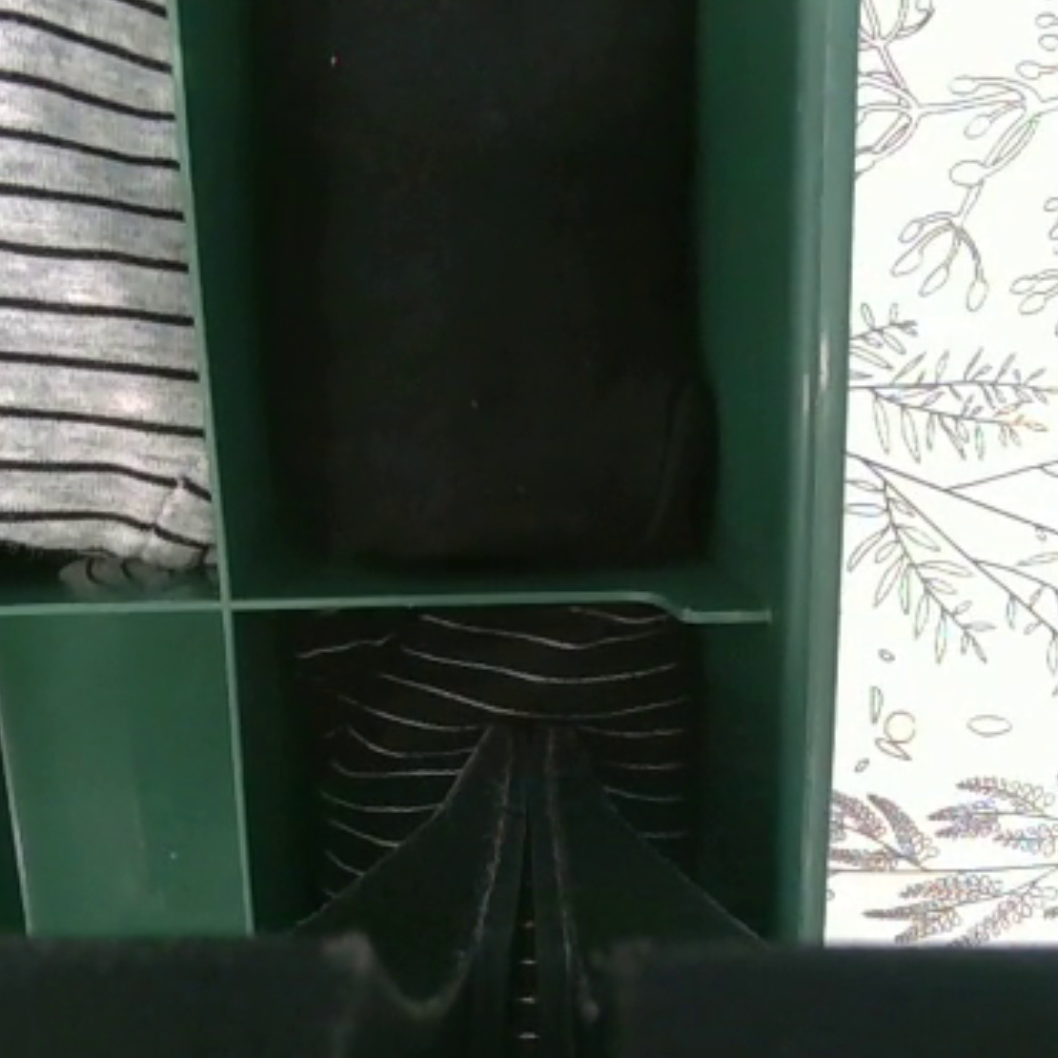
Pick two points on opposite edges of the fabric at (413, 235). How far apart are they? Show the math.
Real size ≈ 5.2 cm
Edges: (263, 240), (689, 227)
Size in pixels = √((689 − 263)² + (240 − 227)²) = 426 px
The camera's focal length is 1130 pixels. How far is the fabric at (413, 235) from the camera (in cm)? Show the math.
Distance = focal length × real size ÷ size in pixels = 1130 × 5.2 ÷ 426 = 13.8 cm
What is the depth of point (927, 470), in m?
0.19
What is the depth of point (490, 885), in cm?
9.1
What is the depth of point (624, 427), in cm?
13.4
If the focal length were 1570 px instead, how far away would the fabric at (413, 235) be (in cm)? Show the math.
Distance = focal length × real size ÷ size in pixels = 1570 × 5.2 ÷ 426 = 19.2 cm
